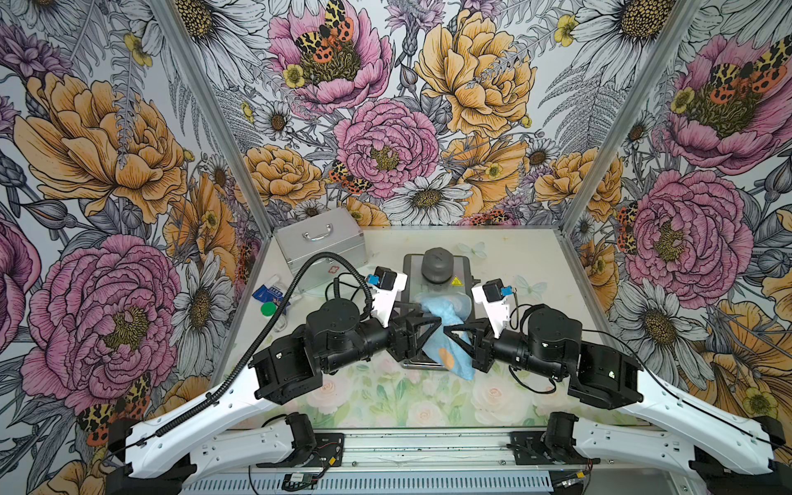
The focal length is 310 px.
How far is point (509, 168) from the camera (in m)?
1.07
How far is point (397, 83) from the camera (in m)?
0.87
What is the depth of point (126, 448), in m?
0.40
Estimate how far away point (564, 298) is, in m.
1.04
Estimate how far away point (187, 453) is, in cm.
43.2
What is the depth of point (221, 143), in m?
0.95
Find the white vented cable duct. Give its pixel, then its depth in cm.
(267, 483), 71.4 cm
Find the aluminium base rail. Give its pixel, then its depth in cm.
(403, 450), 76.9 cm
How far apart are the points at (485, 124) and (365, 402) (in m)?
0.87
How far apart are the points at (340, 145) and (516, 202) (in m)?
0.67
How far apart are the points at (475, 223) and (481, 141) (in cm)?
36.1
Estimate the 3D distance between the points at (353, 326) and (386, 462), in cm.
50.8
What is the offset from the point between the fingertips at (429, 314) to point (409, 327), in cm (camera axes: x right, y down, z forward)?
-3.9, 0.4, -8.3
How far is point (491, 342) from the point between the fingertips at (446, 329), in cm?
10.9
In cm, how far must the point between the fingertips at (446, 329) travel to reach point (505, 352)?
12.3
